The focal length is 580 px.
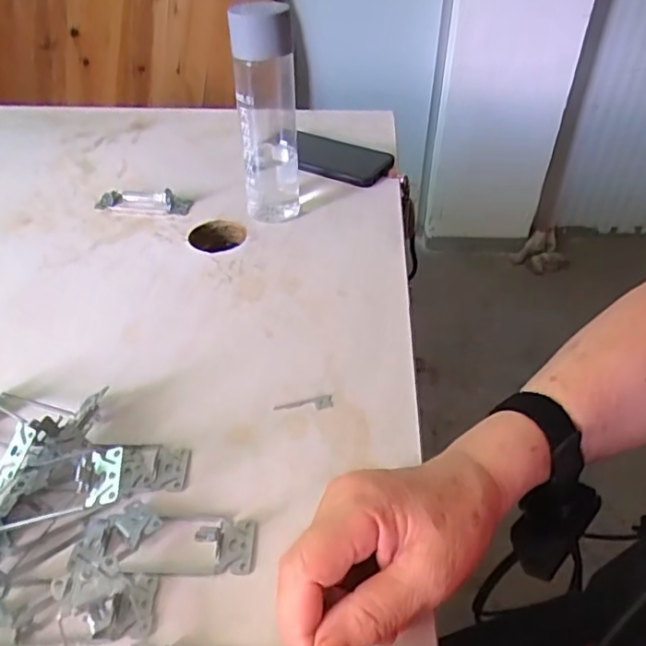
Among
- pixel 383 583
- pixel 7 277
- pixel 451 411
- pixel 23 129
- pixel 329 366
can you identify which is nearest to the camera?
pixel 383 583

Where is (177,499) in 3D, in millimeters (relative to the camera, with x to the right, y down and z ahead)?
(-92, 112, 364)

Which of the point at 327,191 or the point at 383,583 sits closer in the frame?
the point at 383,583

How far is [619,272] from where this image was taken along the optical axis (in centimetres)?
167.6

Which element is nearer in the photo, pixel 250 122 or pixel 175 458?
pixel 175 458

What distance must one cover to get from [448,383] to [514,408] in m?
1.132

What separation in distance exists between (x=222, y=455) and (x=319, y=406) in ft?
0.254

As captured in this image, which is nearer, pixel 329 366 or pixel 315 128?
pixel 329 366

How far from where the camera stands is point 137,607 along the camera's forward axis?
313 mm

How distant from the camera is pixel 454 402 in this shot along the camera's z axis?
1425 millimetres

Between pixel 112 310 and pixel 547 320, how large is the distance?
139.9 cm

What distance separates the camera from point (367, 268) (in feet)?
1.772

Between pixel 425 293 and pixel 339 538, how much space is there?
145.0 cm

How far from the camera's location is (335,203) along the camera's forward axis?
636 mm

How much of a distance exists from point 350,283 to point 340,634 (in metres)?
0.318

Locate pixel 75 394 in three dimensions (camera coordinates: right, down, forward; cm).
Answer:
(-18.7, 5.4, 43.5)

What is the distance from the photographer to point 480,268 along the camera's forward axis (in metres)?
1.694

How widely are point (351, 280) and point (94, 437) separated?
255mm

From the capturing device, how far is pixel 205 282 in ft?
1.750

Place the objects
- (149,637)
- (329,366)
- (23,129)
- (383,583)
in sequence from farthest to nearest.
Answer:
(23,129)
(329,366)
(149,637)
(383,583)

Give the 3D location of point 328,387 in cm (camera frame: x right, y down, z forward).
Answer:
(0.5, 4.9, 43.6)

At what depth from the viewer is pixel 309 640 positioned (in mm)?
260

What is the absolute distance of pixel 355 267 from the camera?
54.3 cm
